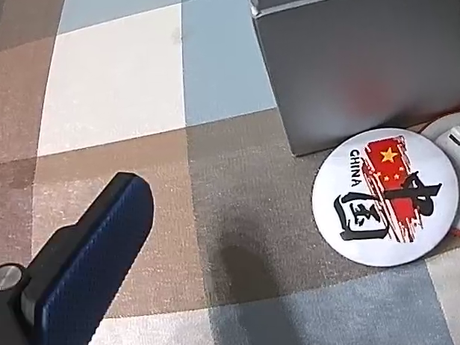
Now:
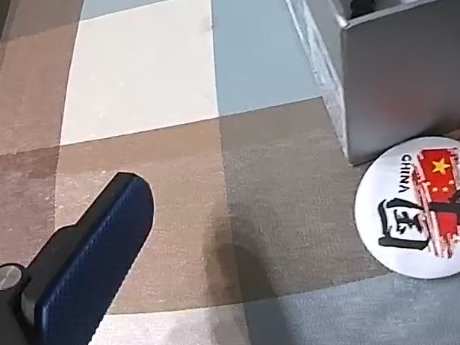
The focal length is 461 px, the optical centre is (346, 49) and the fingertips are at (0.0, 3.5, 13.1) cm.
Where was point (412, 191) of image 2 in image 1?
[365, 183]
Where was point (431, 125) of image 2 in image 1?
[388, 119]
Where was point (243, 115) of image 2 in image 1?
[213, 124]
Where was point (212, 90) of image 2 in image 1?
[180, 100]
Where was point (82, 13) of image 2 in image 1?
[60, 26]
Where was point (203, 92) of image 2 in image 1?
[172, 103]
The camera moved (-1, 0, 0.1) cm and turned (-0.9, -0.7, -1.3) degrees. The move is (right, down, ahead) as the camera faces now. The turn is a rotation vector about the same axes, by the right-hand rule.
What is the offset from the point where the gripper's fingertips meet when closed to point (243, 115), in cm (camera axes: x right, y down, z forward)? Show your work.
In image 1: (213, 124)
Lens distortion: too large to triangulate
Depth by eye ≈ 15.0 cm
Right of the camera = (x - centre x) × depth / focal length = (243 - 346) × 15.0 / 461 = -3.4 cm
Down from the camera = (y - centre y) × depth / focal length = (115 - 49) × 15.0 / 461 = 2.1 cm
Offset = (right, down, depth) - fingertips = (-3.4, 2.1, 15.0) - (0.0, 3.5, 13.1) = (-3.4, -1.4, 1.9) cm
Between the fingers? no
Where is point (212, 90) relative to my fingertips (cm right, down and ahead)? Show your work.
In image 1: (180, 100)
Lens distortion: too large to triangulate
Depth by eye ≈ 15.7 cm
Right of the camera ≈ -4.7 cm
Down from the camera ≈ 1.5 cm
Offset = (right, down, depth) - fingertips = (-4.7, 1.5, 15.7) - (0.0, 3.5, 13.1) = (-4.7, -2.0, 2.6) cm
Between the fingers? no
